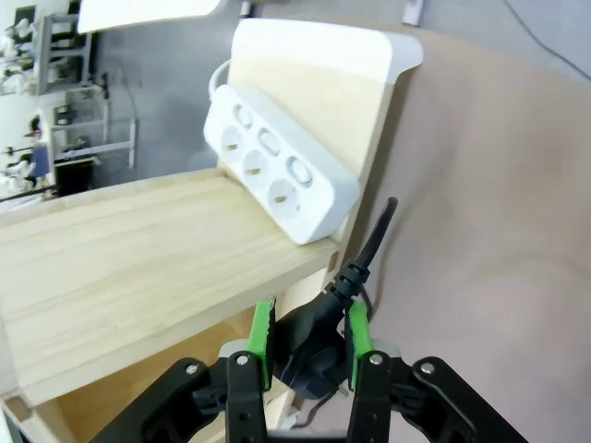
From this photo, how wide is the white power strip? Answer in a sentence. For the white power strip, the width is 8 cm.
